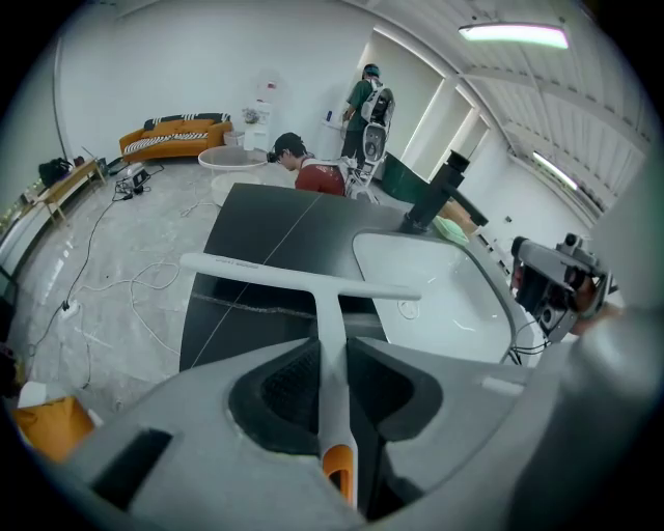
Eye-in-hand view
dist the spot at pixel column 372, row 185 to the spot at pixel column 458, row 214 (metres) = 1.66
the spot at pixel column 418, row 169–the spot at pixel column 233, row 142 distance (metres) = 3.67
the spot at pixel column 458, row 214 minus the spot at pixel column 243, row 215 depth (metres) = 2.06
the spot at pixel column 254, row 229 distance from the spot at pixel column 248, row 196 (metres) = 0.08
